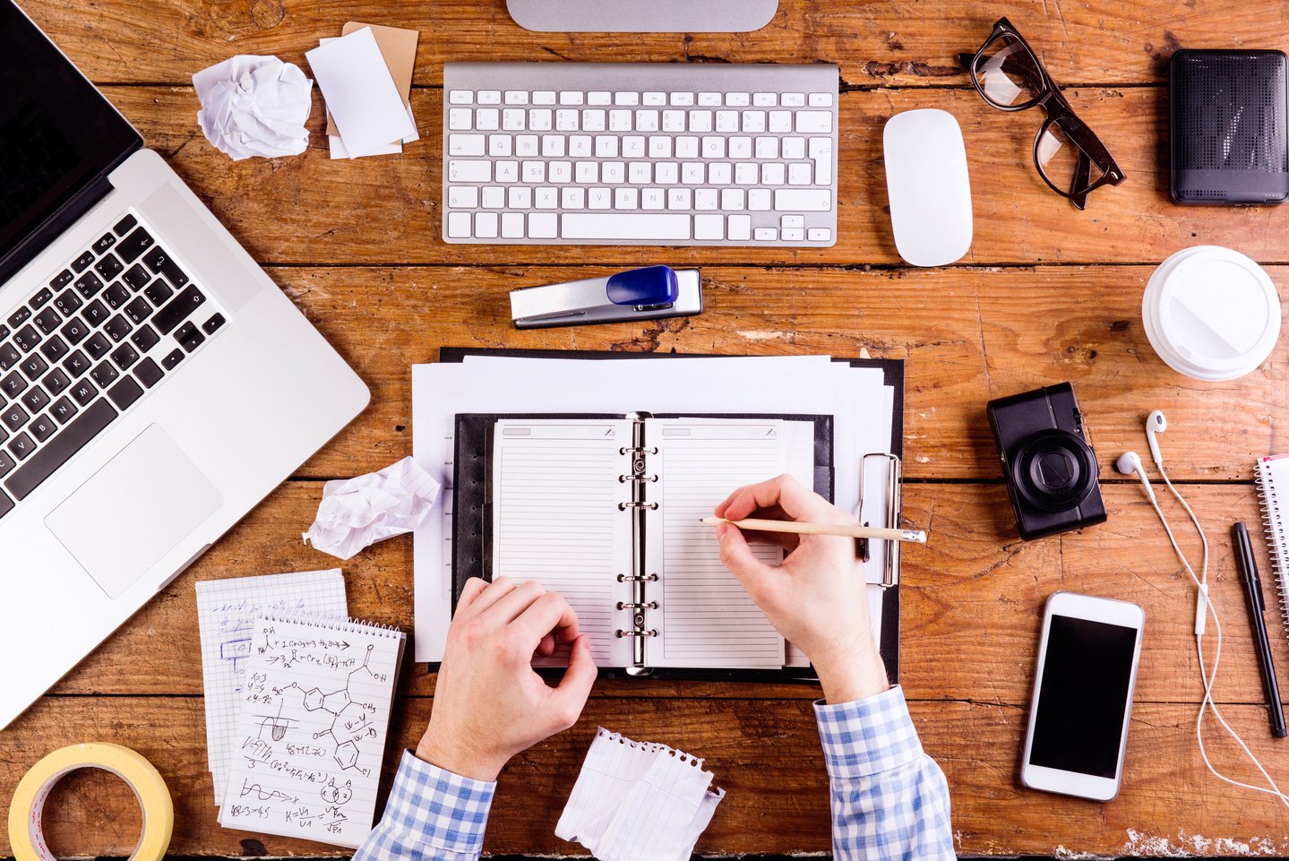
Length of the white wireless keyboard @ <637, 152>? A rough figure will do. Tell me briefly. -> Around 28 centimetres long.
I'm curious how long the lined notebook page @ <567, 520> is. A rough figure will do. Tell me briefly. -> I'd say 18 centimetres.
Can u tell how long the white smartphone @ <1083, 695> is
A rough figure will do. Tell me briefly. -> I'd guess 14 centimetres.
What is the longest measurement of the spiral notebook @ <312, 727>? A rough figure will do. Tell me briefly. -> Looks like 16 centimetres.
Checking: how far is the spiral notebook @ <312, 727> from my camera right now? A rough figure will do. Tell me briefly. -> 68 centimetres or so.
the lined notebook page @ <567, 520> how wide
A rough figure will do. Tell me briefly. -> I'd estimate 10 centimetres.
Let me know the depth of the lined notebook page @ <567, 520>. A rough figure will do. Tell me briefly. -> 68 centimetres from the camera.
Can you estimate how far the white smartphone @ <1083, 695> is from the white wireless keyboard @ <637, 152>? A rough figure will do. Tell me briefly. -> Roughly 49 centimetres.
